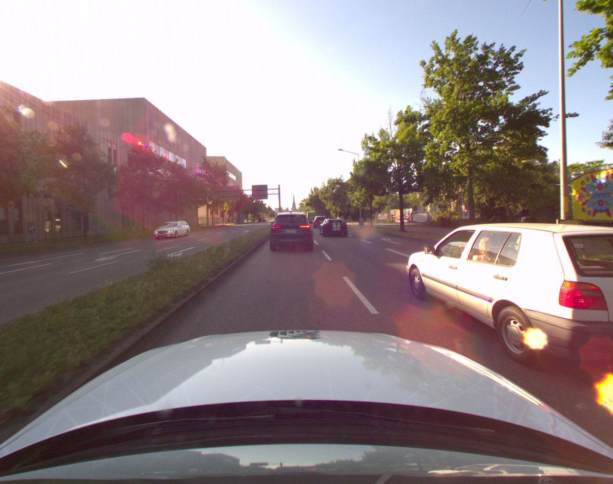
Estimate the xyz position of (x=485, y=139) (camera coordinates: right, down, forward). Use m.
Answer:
(7.83, -4.48, 13.56)

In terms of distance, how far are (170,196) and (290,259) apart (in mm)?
40684

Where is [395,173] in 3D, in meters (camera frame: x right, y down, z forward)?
(6.78, -5.25, 23.59)

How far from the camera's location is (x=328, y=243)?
17.3 metres

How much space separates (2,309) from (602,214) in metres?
23.8

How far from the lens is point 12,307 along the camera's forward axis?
5201 mm

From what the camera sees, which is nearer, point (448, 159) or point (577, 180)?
point (448, 159)

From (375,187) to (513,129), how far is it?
19.7 metres

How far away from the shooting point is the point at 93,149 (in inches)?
961

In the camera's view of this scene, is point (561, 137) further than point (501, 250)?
Yes

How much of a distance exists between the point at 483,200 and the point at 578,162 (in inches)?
1115

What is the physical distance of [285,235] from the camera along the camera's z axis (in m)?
12.8

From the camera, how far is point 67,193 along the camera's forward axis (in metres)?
20.5

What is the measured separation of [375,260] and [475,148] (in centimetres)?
890

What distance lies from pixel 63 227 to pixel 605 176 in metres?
43.1

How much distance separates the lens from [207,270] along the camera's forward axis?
7.24 m

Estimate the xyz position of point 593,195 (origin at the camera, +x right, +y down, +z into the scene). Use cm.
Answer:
(1528, -254, 1707)

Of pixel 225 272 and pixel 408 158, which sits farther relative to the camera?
pixel 408 158

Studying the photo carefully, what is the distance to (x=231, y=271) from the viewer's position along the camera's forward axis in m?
8.48

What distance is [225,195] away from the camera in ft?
199

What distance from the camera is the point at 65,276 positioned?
8601mm

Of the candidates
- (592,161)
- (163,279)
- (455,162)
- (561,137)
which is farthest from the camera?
(592,161)

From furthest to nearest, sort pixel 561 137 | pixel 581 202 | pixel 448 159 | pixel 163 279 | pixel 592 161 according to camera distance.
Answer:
pixel 592 161, pixel 581 202, pixel 448 159, pixel 561 137, pixel 163 279
